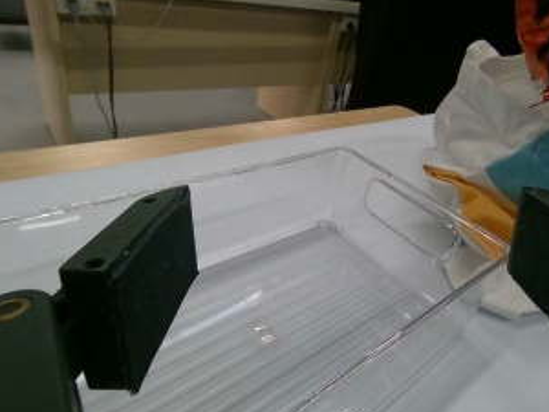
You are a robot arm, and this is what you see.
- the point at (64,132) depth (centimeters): 156.2
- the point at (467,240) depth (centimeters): 28.6
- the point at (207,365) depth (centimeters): 24.0
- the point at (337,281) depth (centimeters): 31.0
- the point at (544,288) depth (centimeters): 8.5
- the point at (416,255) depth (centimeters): 34.6
